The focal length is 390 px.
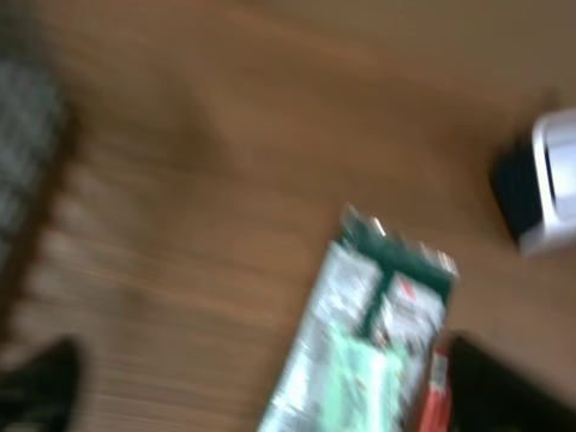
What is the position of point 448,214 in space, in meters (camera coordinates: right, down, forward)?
(0.184, -0.002, 0.460)

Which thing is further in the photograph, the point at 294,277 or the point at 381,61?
the point at 381,61

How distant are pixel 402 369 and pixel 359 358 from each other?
0.047m

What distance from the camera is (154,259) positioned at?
37.7 centimetres

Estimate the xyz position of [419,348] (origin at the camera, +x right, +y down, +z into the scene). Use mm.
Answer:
(128, 130, 389)

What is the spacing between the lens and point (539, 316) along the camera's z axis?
0.442 meters

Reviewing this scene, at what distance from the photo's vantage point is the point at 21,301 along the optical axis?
340 millimetres

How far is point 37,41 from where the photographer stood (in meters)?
0.428

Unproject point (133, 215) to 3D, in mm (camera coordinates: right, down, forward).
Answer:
(-157, -1, 387)

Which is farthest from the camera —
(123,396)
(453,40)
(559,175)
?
(453,40)

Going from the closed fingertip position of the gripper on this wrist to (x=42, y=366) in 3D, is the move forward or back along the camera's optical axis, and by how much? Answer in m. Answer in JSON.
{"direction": "back", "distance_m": 0.021}

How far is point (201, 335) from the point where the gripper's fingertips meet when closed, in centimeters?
29.0

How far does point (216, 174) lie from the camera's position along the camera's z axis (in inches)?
16.47

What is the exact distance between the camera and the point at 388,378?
1.130ft

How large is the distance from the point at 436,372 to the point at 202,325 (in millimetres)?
314

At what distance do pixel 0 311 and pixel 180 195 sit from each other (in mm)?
196

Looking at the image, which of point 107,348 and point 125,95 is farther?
point 125,95

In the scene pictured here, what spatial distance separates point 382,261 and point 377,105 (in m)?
0.200

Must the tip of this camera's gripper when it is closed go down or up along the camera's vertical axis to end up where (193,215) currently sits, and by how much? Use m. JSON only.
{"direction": "up", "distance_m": 0.035}

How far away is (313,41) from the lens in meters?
0.501

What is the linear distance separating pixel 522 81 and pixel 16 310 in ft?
2.165

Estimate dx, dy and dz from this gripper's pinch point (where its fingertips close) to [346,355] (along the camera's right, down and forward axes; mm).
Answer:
(58, 89, 252)

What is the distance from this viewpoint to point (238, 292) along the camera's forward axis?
384 mm

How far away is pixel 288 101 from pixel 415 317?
0.279 metres

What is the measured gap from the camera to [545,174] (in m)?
0.413

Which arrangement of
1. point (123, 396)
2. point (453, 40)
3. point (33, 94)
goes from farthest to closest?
point (453, 40) → point (33, 94) → point (123, 396)

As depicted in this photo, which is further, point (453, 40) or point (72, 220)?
point (453, 40)
